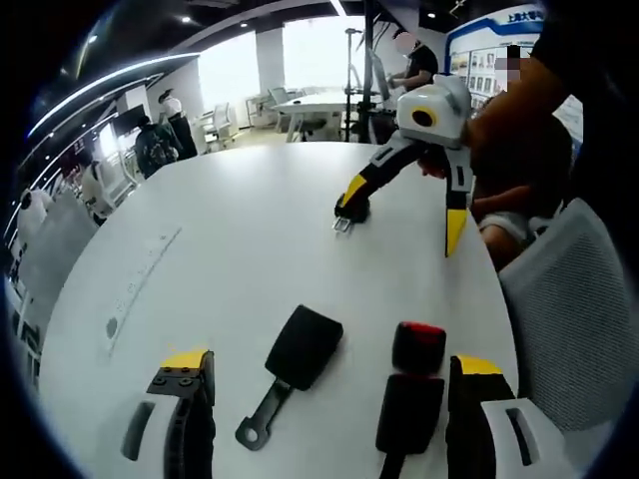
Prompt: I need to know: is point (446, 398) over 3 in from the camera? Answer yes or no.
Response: Yes

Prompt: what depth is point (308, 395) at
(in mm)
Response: The range from the camera to point (308, 395) is 169 mm.

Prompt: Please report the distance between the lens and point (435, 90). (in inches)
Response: Point (435, 90) lies at roughly 6.3 in from the camera.

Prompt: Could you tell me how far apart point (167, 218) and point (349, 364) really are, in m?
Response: distance from point (167, 218) to point (349, 364) is roughly 0.491 m

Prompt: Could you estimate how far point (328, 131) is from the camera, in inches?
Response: The distance between the lens and point (328, 131) is 92.9 in.

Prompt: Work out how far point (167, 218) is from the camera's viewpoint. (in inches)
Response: In camera coordinates, point (167, 218) has a depth of 15.2 in.

